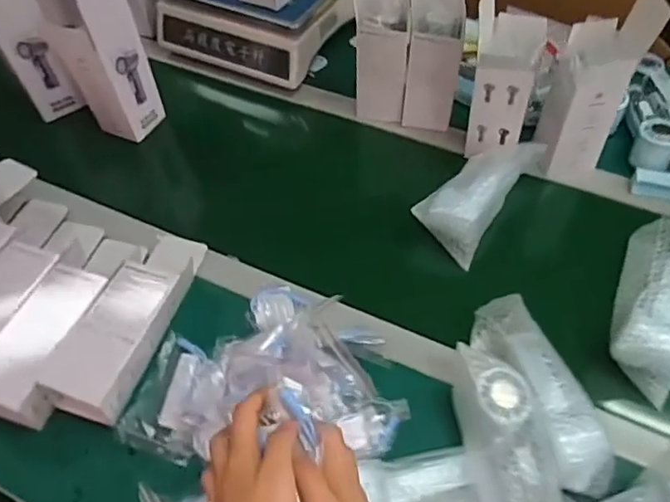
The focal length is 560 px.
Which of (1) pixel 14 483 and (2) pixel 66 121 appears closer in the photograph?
(1) pixel 14 483

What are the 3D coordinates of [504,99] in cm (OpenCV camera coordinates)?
(21.9, -19.6, 71.3)

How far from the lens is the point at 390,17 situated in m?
0.751

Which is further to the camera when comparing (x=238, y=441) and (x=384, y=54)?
(x=384, y=54)

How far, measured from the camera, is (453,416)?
1.908 feet

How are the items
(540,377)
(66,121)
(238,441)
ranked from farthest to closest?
(66,121)
(540,377)
(238,441)

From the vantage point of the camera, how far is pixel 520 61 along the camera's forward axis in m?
0.666

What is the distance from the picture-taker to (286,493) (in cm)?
35.8

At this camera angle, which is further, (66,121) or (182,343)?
(66,121)

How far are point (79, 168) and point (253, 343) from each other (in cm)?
61.6

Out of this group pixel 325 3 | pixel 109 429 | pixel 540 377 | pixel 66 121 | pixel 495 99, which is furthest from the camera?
pixel 66 121

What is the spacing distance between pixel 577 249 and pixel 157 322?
645 mm

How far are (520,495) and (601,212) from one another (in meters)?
0.502

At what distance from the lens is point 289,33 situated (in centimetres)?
85.6

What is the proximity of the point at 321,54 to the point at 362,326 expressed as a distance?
0.518m

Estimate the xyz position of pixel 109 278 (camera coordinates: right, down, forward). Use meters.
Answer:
(-0.258, 0.031, 0.652)

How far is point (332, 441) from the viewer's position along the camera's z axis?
0.409 m

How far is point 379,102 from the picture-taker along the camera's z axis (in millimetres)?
836

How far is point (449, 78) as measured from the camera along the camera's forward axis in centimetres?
77.7

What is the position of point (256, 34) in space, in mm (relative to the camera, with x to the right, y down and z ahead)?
(-125, -344, 884)

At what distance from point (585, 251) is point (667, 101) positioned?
25.5 centimetres

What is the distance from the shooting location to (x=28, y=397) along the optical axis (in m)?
0.572

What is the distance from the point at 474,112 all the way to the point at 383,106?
0.490ft
